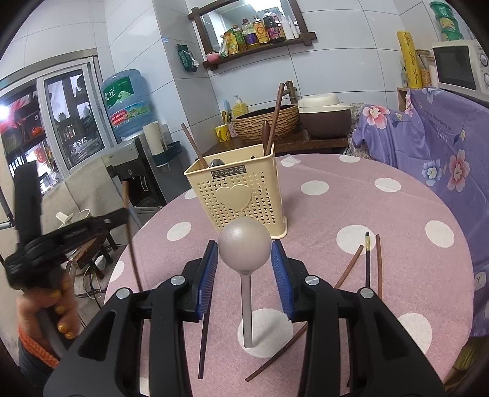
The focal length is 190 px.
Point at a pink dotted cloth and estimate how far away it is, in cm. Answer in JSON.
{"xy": [399, 219], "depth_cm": 25.8}
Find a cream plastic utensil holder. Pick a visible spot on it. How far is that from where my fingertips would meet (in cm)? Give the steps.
Where the fingertips would meet: at (246, 249), depth ≈ 12.9 cm
Cream plastic utensil holder: at (243, 186), depth ≈ 28.0 cm
Ahead = object depth − fingertip depth = 28.0 − 12.9 = 15.1 cm
Right of the fingertips ≈ -0.3 cm
Down from the fingertips ≈ -5.2 cm
Straight-line distance = √(ahead² + right² + down²) = √(15.1² + (-0.3)² + (-5.2)²) = 16.0 cm
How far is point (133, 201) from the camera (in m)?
1.080
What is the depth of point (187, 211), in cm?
50.8
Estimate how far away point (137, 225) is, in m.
1.153
